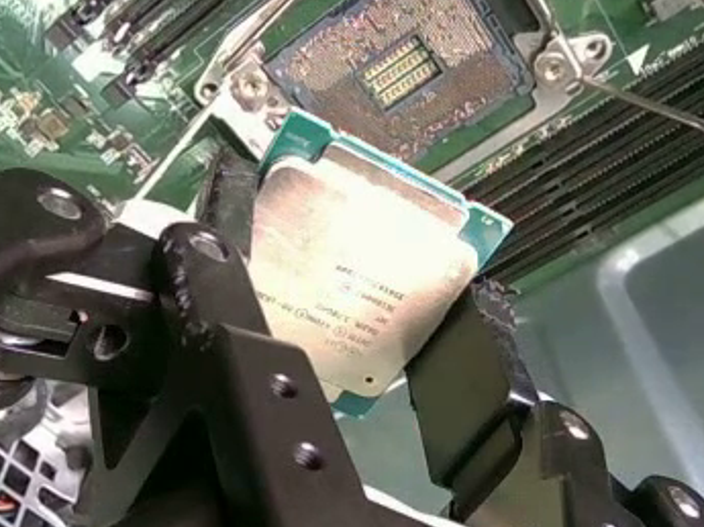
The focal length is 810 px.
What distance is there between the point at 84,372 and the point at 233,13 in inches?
5.48

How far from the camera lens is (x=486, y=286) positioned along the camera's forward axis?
154 mm

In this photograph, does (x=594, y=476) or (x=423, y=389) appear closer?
(x=594, y=476)

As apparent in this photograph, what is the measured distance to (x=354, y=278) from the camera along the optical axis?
0.473 ft

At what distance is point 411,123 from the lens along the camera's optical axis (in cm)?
24.1

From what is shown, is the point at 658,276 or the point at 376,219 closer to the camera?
the point at 376,219

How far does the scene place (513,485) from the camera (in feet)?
0.372

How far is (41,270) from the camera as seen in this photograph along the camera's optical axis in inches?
3.87

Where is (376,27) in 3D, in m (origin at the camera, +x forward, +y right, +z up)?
(0.225, 0.006, 0.064)

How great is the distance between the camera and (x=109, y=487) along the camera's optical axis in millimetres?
107

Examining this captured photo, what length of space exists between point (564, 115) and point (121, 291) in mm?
171

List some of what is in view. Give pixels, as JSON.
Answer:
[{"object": "thin metal rod", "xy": [684, 119]}]

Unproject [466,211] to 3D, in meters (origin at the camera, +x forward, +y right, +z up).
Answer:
(0.144, 0.020, 0.009)

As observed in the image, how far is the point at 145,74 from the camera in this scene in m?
0.224

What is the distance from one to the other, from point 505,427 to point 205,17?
147 mm

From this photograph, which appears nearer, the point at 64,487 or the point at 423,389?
the point at 423,389

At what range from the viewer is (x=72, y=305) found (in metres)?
0.106
